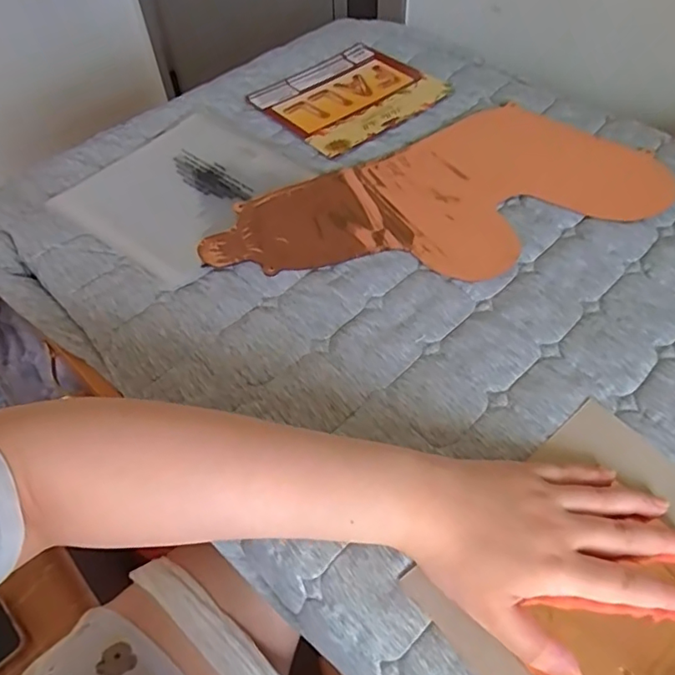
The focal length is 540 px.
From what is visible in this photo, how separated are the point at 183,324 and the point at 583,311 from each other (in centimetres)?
33.5

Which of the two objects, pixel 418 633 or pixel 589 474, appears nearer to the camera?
pixel 418 633

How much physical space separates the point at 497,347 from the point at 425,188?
0.208m

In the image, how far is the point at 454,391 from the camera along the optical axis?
1.342 feet

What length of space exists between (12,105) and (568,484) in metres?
1.579

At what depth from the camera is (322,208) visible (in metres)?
0.535

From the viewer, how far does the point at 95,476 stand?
0.975 ft

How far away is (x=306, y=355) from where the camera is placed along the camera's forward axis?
43.5 cm

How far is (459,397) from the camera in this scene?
0.406m

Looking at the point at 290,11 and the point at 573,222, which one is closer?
the point at 573,222

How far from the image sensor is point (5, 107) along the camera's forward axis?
4.513 ft

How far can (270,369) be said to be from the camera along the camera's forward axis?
0.426 m

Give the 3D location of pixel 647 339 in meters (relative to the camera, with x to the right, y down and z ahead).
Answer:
(0.247, 0.002, 0.433)

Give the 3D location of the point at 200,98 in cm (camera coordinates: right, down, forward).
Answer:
(-16.8, -29.3, 66.6)

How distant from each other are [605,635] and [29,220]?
585mm

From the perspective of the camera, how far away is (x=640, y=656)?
0.298m

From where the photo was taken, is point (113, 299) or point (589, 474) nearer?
point (589, 474)

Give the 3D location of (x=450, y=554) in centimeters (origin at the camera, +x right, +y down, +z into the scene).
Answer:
(6.4, 12.3, 30.7)

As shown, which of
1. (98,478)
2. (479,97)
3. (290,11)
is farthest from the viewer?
(290,11)

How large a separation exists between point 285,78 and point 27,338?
0.464 m

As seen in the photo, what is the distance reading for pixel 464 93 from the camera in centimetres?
66.0

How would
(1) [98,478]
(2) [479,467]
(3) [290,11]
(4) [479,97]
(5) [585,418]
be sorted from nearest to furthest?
(1) [98,478], (2) [479,467], (5) [585,418], (4) [479,97], (3) [290,11]

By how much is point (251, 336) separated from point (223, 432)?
14.1cm
